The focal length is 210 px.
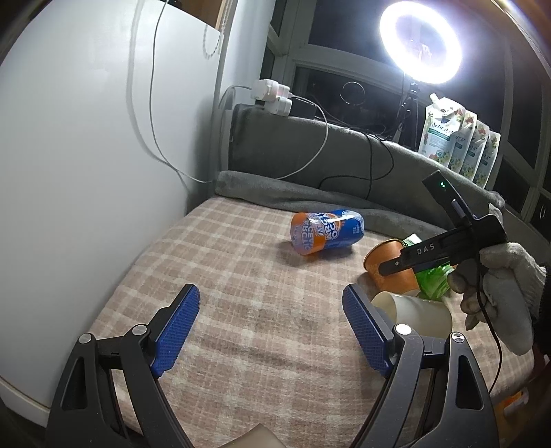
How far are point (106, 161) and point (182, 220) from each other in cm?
18.2

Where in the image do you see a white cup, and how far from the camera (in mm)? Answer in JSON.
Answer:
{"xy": [417, 314], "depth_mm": 157}

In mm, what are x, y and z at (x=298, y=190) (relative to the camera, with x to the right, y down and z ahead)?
(56, -81, 436)

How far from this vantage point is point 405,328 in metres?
0.067

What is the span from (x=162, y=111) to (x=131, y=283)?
0.266 metres

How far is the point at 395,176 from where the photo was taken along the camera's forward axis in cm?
40.6

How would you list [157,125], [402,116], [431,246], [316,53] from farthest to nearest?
1. [316,53]
2. [402,116]
3. [157,125]
4. [431,246]

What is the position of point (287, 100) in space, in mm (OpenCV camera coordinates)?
(33, -267, 382)

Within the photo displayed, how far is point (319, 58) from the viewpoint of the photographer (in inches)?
33.10

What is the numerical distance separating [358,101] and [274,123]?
34.50 inches

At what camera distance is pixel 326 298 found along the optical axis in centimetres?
25.5

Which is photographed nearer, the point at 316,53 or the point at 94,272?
the point at 94,272

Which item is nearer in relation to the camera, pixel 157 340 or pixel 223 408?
pixel 157 340

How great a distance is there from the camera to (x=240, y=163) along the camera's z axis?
47.5 cm

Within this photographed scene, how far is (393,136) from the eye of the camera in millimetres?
460

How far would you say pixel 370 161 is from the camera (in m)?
0.404

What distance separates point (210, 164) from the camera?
49.6cm

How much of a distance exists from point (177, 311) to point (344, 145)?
432 millimetres

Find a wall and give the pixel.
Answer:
[86, 155]
